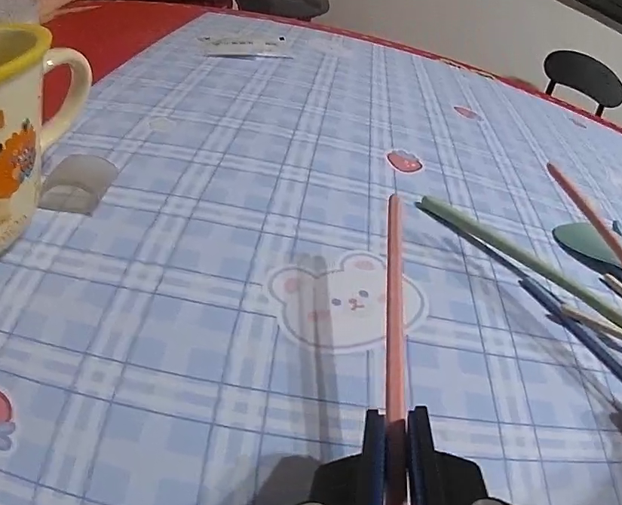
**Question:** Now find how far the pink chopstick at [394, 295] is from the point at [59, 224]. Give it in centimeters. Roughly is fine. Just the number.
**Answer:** 16

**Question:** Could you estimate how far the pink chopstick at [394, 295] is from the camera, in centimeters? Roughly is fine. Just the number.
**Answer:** 16

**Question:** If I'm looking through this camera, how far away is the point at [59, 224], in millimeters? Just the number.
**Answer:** 197

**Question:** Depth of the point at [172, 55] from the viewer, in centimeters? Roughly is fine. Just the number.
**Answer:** 39

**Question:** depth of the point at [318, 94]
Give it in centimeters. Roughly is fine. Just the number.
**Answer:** 37

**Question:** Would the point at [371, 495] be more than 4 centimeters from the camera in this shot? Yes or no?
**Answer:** yes

